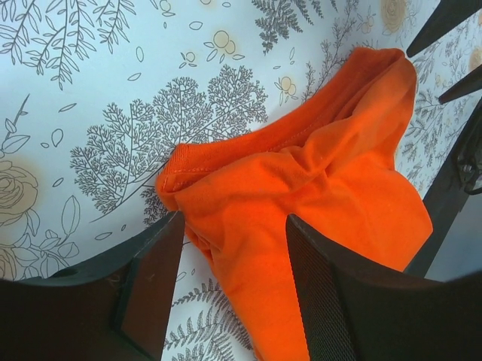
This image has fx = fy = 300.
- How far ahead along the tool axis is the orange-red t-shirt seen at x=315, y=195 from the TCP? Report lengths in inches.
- 1.7 inches.
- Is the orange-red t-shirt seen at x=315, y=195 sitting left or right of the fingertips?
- Right.
